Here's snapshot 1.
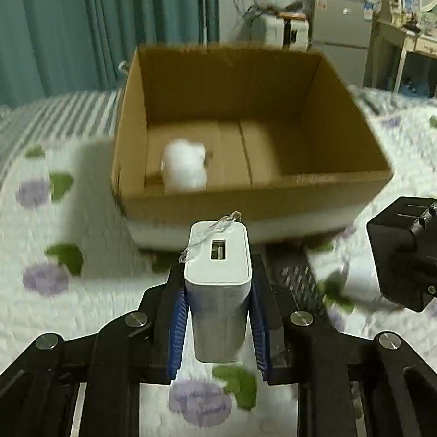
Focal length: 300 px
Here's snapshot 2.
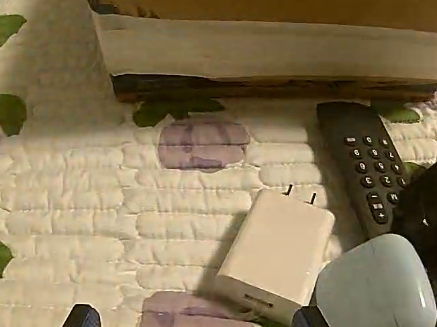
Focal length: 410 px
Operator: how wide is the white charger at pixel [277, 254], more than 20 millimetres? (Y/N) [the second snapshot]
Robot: Y
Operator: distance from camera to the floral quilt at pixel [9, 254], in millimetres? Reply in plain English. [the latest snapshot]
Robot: Depth: 177 millimetres.
